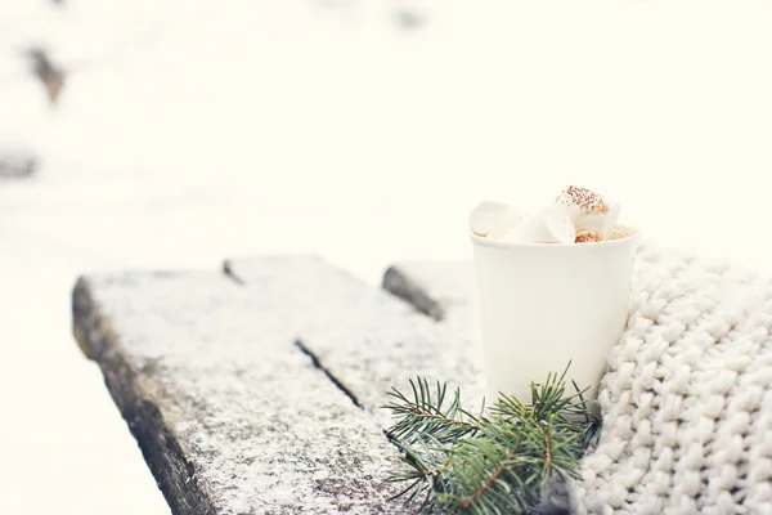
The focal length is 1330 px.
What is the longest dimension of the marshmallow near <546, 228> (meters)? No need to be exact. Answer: 0.03 meters
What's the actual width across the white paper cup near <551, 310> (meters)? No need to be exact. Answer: 0.10 meters
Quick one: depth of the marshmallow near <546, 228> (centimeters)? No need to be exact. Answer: 66 centimeters
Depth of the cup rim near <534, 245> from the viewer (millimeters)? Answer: 651 millimeters
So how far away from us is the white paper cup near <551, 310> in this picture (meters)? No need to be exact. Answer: 0.66 meters
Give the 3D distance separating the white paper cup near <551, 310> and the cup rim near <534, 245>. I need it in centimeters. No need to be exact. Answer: 4 centimeters
